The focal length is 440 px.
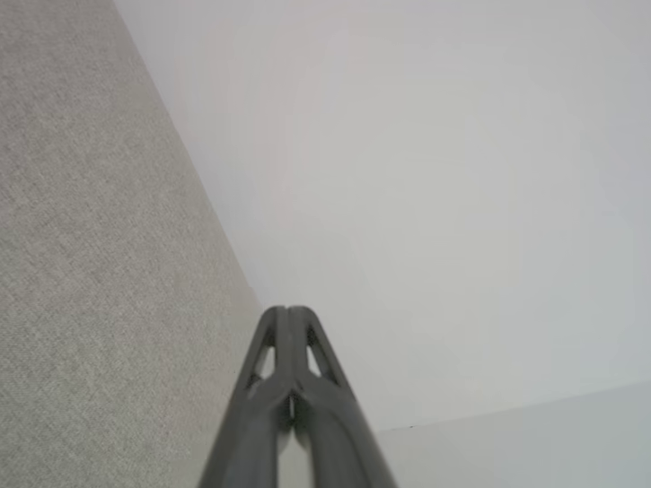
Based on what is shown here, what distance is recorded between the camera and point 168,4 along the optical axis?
0.491 m

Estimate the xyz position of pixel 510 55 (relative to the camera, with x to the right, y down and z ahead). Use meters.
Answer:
(0.206, -0.212, 0.507)

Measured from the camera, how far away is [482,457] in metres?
0.814

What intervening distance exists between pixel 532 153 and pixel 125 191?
19.43 inches

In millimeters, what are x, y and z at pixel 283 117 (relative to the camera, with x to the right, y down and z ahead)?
(-54, -162, 561)

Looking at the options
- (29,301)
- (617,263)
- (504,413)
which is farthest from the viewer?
(504,413)

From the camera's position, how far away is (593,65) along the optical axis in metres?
0.495

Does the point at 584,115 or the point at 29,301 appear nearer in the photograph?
the point at 29,301

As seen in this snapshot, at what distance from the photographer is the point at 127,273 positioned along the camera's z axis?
24.5cm

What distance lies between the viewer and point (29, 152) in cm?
19.9

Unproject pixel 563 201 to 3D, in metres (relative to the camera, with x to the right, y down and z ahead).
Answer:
(0.309, -0.056, 0.595)

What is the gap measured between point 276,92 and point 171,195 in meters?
0.268

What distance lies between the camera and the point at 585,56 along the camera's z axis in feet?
1.609

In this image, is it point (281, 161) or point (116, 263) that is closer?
point (116, 263)

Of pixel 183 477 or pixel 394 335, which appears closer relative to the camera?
pixel 183 477

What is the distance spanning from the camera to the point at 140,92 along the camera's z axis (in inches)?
13.32

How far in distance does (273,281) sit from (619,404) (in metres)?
0.647

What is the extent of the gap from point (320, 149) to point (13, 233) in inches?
17.39

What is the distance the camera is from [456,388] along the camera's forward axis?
80.8cm

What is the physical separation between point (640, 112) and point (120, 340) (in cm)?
58.5

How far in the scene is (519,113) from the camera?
1.785 ft

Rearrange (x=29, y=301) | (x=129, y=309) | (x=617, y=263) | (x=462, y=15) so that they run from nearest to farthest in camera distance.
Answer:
(x=29, y=301) < (x=129, y=309) < (x=462, y=15) < (x=617, y=263)
